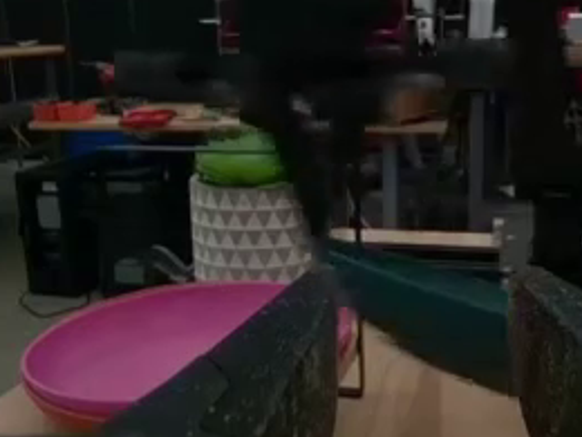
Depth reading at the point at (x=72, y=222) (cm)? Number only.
320.7
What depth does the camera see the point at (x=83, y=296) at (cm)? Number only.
330.3
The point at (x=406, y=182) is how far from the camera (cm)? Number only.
325.5
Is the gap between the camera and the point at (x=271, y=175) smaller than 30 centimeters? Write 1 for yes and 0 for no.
0
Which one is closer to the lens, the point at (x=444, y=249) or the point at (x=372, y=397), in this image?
point at (x=372, y=397)
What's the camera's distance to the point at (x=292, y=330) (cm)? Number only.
8.3
